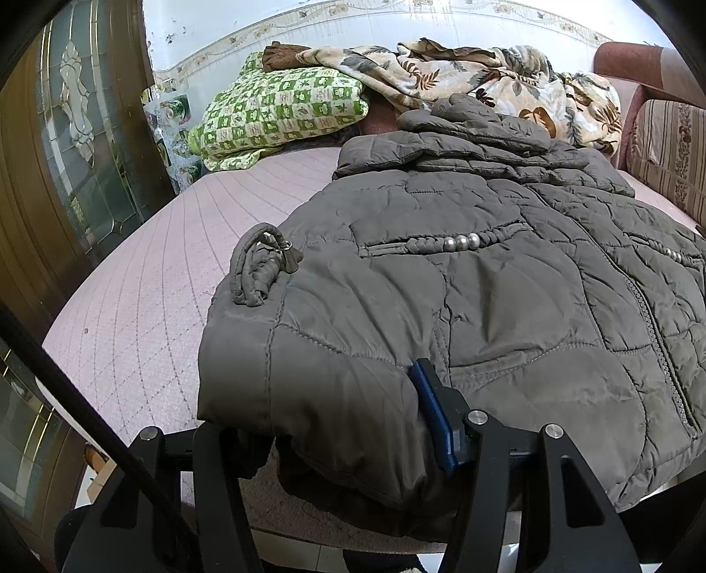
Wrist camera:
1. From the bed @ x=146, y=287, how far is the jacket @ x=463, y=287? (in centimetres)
31.6
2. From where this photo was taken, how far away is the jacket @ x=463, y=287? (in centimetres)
14.2
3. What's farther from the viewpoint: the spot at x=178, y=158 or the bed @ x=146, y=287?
spot at x=178, y=158
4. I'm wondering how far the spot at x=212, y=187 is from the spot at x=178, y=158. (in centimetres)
46.9
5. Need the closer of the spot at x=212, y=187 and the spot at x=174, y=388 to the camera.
spot at x=174, y=388
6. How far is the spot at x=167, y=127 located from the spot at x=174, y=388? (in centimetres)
105.5
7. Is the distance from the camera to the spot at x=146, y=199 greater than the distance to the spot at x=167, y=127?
yes
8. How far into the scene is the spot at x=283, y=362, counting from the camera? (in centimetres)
7.5
